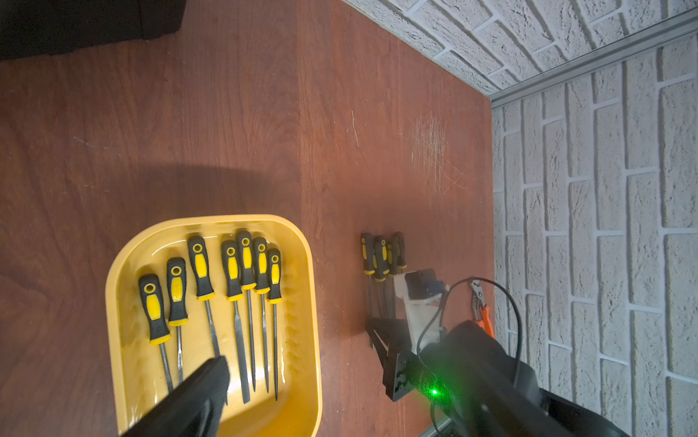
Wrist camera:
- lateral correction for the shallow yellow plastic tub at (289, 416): left
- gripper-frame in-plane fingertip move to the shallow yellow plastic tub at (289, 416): left by 3 in, then down by 9 in
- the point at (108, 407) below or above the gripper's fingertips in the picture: below
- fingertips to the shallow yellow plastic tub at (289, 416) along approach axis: 4 in
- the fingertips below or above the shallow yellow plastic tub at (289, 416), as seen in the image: above
